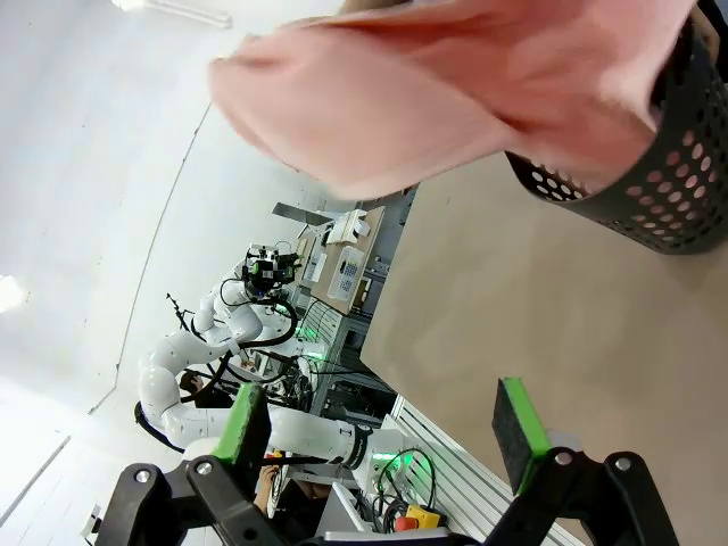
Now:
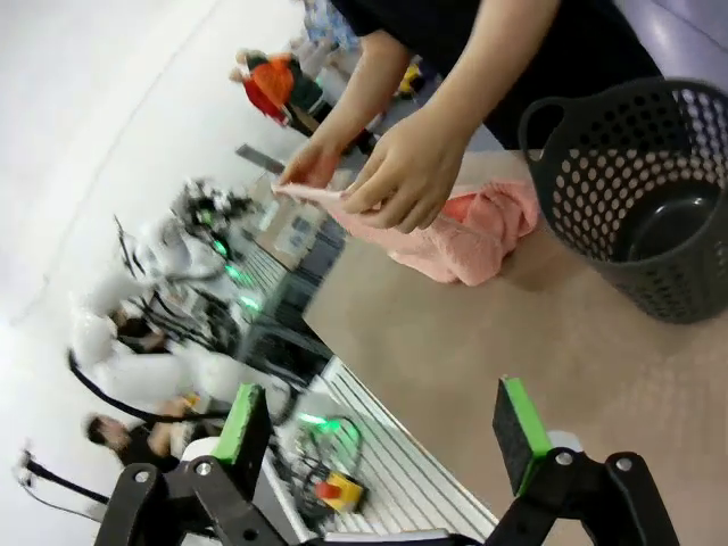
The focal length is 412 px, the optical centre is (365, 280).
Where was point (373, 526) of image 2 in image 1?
out of view
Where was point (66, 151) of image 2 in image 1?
[111, 243]
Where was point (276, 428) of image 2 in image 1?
[352, 471]
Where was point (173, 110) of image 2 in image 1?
[206, 185]
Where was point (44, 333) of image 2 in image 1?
[123, 419]
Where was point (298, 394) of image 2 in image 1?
[367, 434]
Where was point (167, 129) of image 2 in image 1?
[205, 204]
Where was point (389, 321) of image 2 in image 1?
[435, 344]
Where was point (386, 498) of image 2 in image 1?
[463, 521]
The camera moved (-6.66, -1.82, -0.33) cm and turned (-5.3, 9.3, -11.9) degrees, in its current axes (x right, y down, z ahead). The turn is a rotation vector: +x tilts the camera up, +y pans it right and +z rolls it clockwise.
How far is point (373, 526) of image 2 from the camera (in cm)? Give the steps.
In image 1: out of view, so can't triangulate
Depth ≈ 79.8 cm
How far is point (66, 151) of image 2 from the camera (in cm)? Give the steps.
In image 1: (111, 243)
Lens distortion: too large to triangulate
Depth ≈ 340.2 cm
